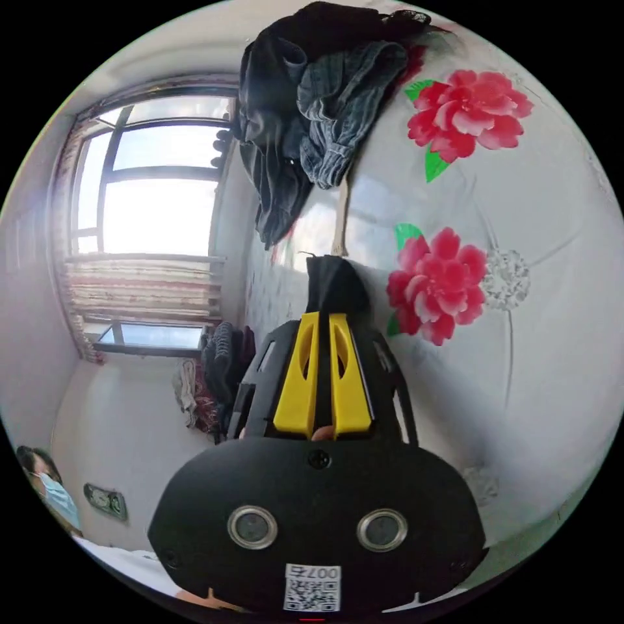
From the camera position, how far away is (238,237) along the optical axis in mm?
2328

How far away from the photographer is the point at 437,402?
12.9 cm

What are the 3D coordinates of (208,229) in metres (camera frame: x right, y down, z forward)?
(-1.538, -1.335, 2.226)

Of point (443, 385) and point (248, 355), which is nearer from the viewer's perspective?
point (443, 385)

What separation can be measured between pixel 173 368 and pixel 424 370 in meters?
3.393

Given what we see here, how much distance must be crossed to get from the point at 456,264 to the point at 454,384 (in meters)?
0.099

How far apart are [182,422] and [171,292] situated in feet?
6.321

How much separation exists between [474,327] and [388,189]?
0.186 meters

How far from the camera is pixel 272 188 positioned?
1.688 feet

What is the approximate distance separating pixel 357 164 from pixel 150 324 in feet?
11.050

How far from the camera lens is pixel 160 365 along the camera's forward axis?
2.357 m

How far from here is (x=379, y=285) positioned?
0.204 metres

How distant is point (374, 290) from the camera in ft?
0.700

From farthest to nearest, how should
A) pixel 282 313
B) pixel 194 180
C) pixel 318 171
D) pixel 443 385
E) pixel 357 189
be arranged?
pixel 194 180 > pixel 282 313 > pixel 318 171 > pixel 357 189 > pixel 443 385

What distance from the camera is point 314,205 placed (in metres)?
0.395

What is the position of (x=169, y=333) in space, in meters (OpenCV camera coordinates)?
(-2.380, 0.217, 2.463)

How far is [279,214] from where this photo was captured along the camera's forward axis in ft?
2.074

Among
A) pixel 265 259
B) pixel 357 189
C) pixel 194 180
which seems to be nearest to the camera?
pixel 357 189

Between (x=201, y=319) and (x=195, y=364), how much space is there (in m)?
0.744

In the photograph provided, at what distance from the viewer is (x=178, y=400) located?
216.4cm

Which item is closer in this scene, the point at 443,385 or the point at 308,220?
the point at 443,385

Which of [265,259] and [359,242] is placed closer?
[359,242]

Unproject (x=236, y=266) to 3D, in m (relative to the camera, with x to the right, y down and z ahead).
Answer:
(-1.140, -0.791, 2.506)
